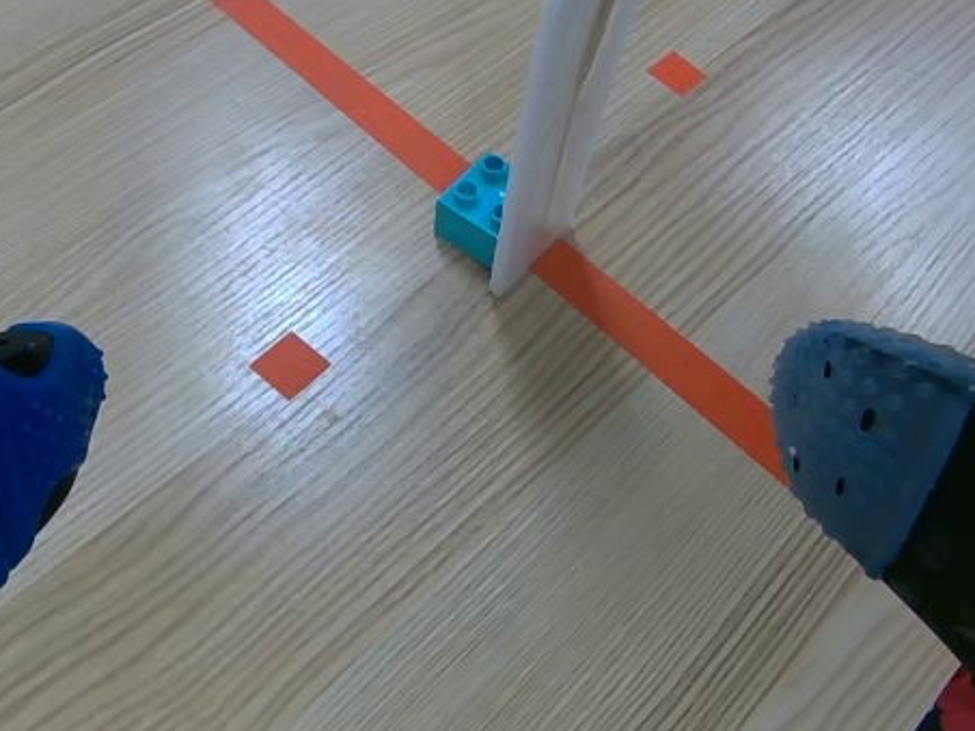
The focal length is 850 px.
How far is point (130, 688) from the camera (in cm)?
24.0
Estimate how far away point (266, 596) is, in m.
0.25
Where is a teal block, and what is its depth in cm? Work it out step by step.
Pixel: (477, 205)
Edge pixels: (462, 253), (478, 159)
Span in the image = sqrt((478 - 462)**2 + (253 - 159)**2) = 95 px
Physical span ~ 3.5 cm
Distance = focal length * physical span / span in the image = 850 * 3.5 / 95 = 31.3 cm
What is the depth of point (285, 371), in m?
0.29
